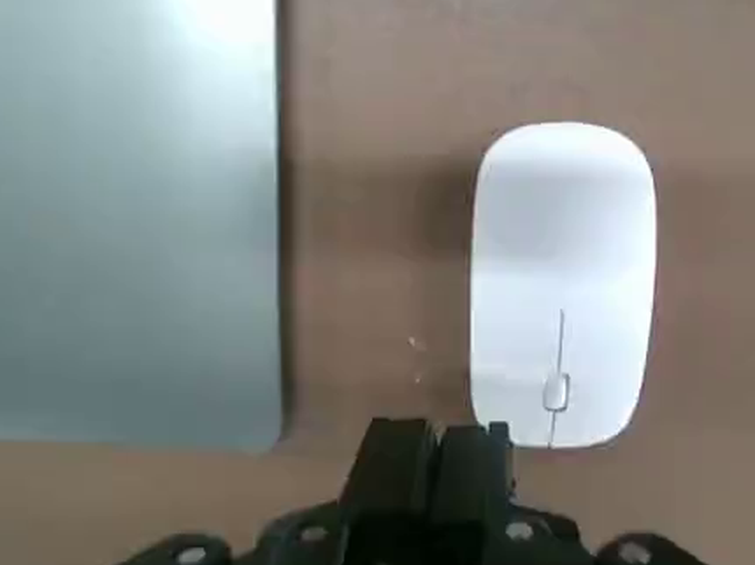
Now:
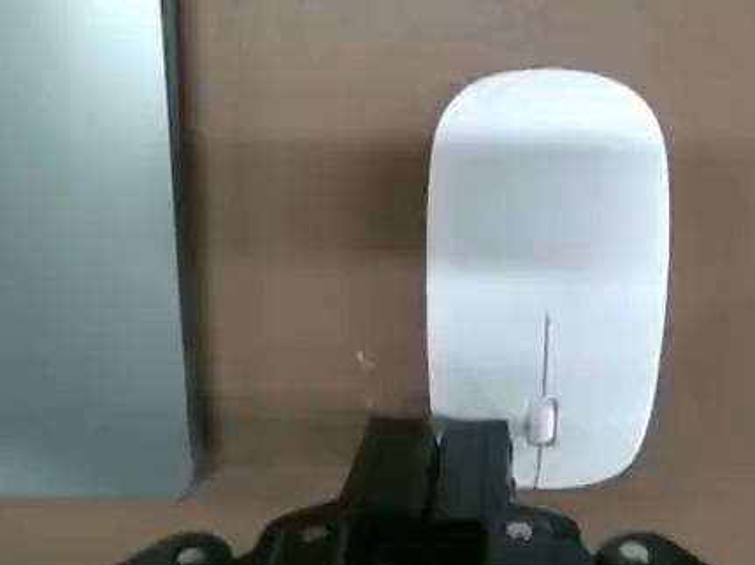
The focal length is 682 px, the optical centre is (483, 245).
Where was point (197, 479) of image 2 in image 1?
[282, 436]
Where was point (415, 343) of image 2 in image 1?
[457, 329]
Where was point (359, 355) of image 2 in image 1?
[411, 340]
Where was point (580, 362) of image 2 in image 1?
[586, 344]
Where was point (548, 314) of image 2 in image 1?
[563, 310]
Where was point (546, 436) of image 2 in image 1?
[560, 403]
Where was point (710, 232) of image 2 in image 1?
[688, 245]
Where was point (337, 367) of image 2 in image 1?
[395, 348]
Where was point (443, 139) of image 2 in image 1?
[486, 171]
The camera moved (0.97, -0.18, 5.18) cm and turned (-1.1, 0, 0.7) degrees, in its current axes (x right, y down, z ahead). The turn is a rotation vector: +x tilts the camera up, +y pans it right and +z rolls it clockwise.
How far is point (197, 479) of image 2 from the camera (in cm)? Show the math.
Same point in image 1: (282, 436)
Lens distortion: small
Corrected for the turn = (282, 436) rotated by (1.1, 0, -0.7) degrees = (285, 424)
Parallax in x = 285 − 197 = 88 px
Pixels from centre = 285 − 483 = -198 px
Depth = (focal length × move right − pixels from centre × move ahead) / parallax = (682 × 0.97 − (-198) × 5.18) / 88 = (661.54 − (-1025.64)) / 88 = 1687.18 / 88 = 19.2 cm
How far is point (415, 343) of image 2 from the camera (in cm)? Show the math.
Same point in image 1: (457, 329)
Lens distortion: small
Corrected for the turn = (457, 329) rotated by (1.1, 0, -0.7) degrees = (458, 316)
Parallax in x = 458 − 415 = 43 px
Pixels from centre = 458 − 483 = -25 px
Depth = (focal length × move right − pixels from centre × move ahead) / parallax = (682 × 0.97 − (-25) × 5.18) / 43 = (661.54 − (-129.5)) / 43 = 791.04 / 43 = 18.4 cm
